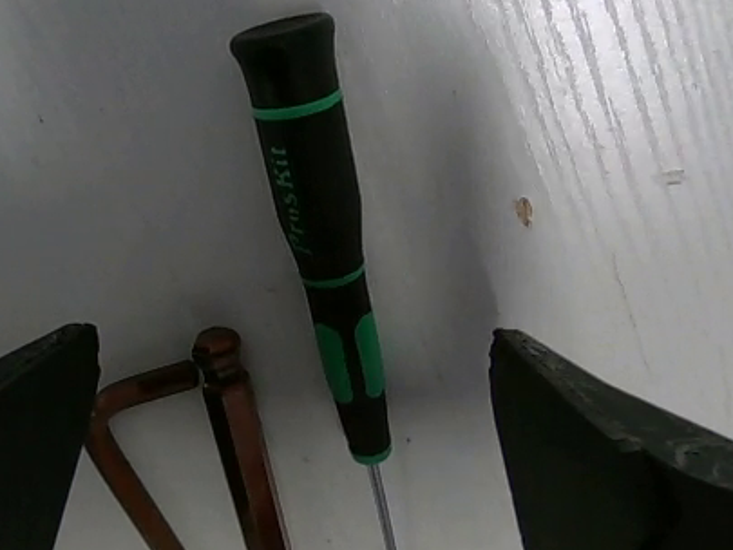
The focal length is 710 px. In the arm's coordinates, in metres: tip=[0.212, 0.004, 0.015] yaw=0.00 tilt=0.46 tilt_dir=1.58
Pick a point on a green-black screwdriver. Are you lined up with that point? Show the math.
Green-black screwdriver: pixel (321, 248)
Spot straight below the gripper: (292, 322)
Error right in the image ≈ 0.007 m
Error up in the image ≈ 0.023 m
Image right, in the arm's axes = (cos(yaw), sin(yaw)) = (cos(0.00), sin(0.00)) = (1.000, 0.000)
Image up, in the arm's axes = (-sin(yaw), cos(yaw)) = (0.000, 1.000)
Move = error right · image right + error up · image up = 0.007 · (1.000, 0.000) + 0.023 · (0.000, 1.000) = (0.007, 0.023) m
Target = tip + move = (0.212, 0.004) + (0.007, 0.023) = (0.219, 0.027) m
Length of the move = √(0.007² + 0.023²) = 0.024 m
Lined up (within 0.02 m)? 0.024 ≥ 0.02, so no
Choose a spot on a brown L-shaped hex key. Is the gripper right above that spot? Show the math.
Brown L-shaped hex key: pixel (265, 520)
Spot straight below the gripper: (292, 322)
Error right in the image ≈ -0.007 m
Error up in the image ≈ -0.054 m
Image right, in the arm's axes = (cos(yaw), sin(yaw)) = (cos(0.00), sin(0.00)) = (1.000, 0.000)
Image up, in the arm's axes = (-sin(yaw), cos(yaw)) = (0.000, 1.000)
Move = error right · image right + error up · image up = -0.007 · (1.000, 0.000) + (-0.054) · (0.000, 1.000) = (-0.007, -0.054) m
Target = tip + move = (0.212, 0.004) + (-0.007, -0.054) = (0.205, -0.050) m
Length of the move = √((-0.007)² + (-0.054)²) = 0.054 m
Lined up (within 0.02 m)? 0.054 ≥ 0.02, so no
